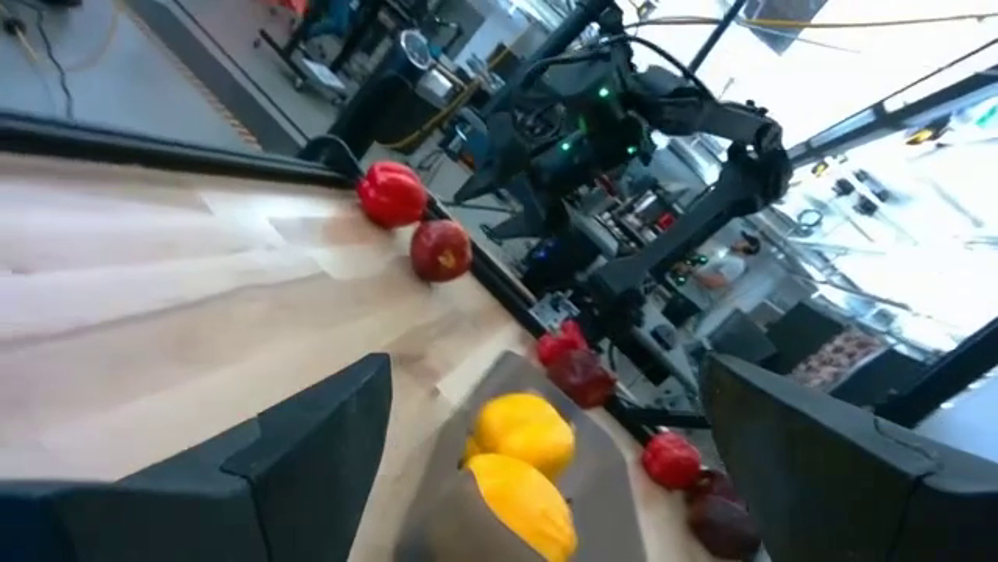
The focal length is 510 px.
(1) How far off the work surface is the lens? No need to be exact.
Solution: It's 232mm up.
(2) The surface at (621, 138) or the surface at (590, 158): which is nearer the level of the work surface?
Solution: It's the surface at (590, 158).
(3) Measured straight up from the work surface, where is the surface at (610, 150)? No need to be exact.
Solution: Its height is 256mm.
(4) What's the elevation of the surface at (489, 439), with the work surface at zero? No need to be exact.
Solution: It's 51mm up.
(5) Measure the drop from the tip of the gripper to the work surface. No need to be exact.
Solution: The drop is 194mm.
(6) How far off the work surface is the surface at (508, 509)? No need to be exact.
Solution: It's 70mm up.
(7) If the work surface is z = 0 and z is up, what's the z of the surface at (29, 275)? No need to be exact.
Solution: It's 0mm up.
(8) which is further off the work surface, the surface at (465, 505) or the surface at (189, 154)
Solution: It's the surface at (465, 505).
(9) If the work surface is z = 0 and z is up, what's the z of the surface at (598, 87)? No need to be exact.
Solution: Its height is 289mm.
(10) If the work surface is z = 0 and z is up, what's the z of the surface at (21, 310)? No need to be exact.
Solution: Its height is 0mm.
